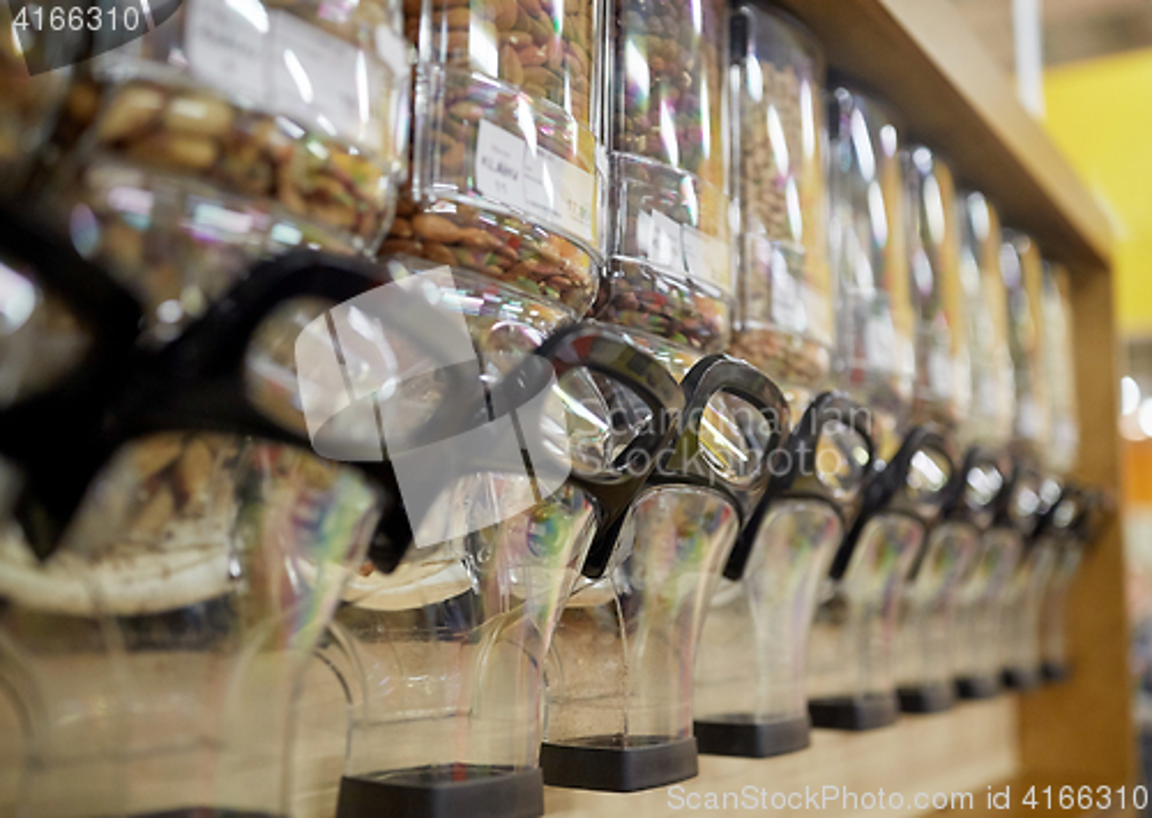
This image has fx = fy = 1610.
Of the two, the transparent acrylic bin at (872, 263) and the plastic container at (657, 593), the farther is the transparent acrylic bin.
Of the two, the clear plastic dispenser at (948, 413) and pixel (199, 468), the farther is the clear plastic dispenser at (948, 413).
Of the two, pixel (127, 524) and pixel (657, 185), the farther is pixel (657, 185).
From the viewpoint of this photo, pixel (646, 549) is 1.26 metres away.
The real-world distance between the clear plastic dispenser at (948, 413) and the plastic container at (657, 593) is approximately 0.63 metres.
